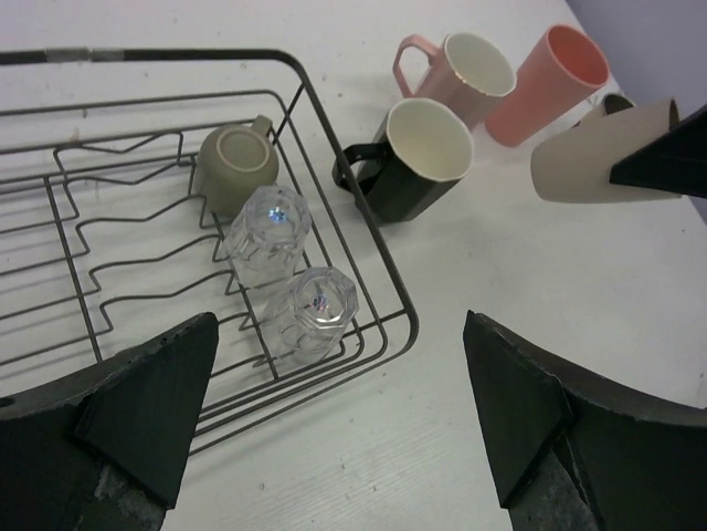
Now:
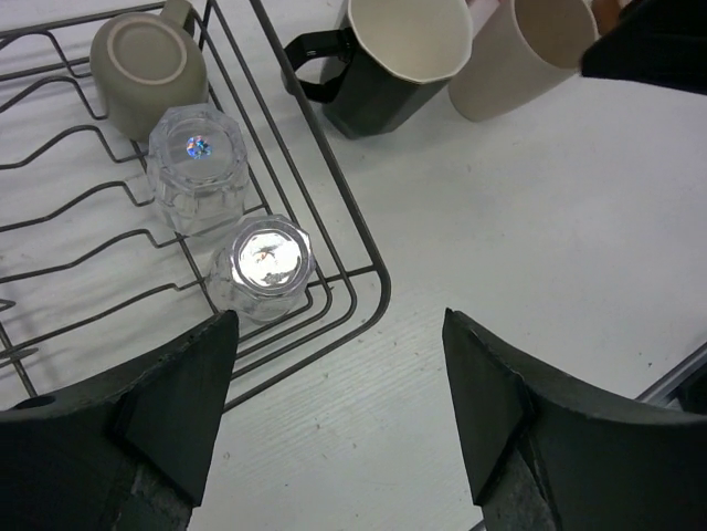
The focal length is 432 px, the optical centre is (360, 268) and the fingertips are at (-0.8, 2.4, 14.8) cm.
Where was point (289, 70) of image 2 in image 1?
[346, 165]
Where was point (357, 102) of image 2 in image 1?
[386, 196]
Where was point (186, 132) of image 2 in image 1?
[269, 204]
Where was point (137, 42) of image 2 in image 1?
[236, 143]
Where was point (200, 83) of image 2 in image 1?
[275, 174]
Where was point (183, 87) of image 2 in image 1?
[264, 176]
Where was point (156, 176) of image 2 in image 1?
[241, 235]
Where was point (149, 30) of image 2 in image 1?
[245, 136]
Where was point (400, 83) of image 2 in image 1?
[422, 181]
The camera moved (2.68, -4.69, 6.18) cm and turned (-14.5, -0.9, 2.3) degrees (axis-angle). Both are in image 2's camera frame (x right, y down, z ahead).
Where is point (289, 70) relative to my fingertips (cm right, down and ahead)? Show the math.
Same point in image 1: (346, 165)
Lens distortion: small
With the camera's turn undone = (346, 165) rotated by (14.5, 0.9, -2.3) degrees = (345, 40)
Shift in x = 345 - 289 = 56 px
Pixels from centre = 345 - 360 = -15 px
Depth = (focal length * move right - pixels from centre * move ahead) / shift = (432 * 2.68 - (-15) * 6.18) / 56 = (1157.76 - (-92.7)) / 56 = 1250.46 / 56 = 22.3 cm
Right of the camera = (x - centre x) * depth / focal length = (289 - 360) * 22.3 / 432 = -3.7 cm
Down from the camera = (y - centre y) * depth / focal length = (70 - 268) * 22.3 / 432 = -10.2 cm
Offset = (right, down, depth) - fingertips = (-3.7, -10.2, 22.3) - (-0.8, 2.4, 14.8) = (-2.9, -12.6, 7.5) cm
Between the fingers? no
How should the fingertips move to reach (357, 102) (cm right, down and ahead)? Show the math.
Same point in image 1: (386, 196)
Lens distortion: small
With the camera's turn undone = (386, 196) rotated by (14.5, 0.9, -2.3) degrees = (390, 75)
Shift in x = 390 - 357 = 33 px
Pixels from centre = 390 - 360 = 30 px
Depth = (focal length * move right - pixels from centre * move ahead) / shift = (432 * 2.68 - 30 * 6.18) / 33 = (1157.76 - 185.4) / 33 = 972.36 / 33 = 29.5 cm
Right of the camera = (x - centre x) * depth / focal length = (357 - 360) * 29.5 / 432 = -0.2 cm
Down from the camera = (y - centre y) * depth / focal length = (102 - 268) * 29.5 / 432 = -11.3 cm
Offset = (right, down, depth) - fingertips = (-0.2, -11.3, 29.5) - (-0.8, 2.4, 14.8) = (0.6, -13.7, 14.7) cm
Between the fingers? no
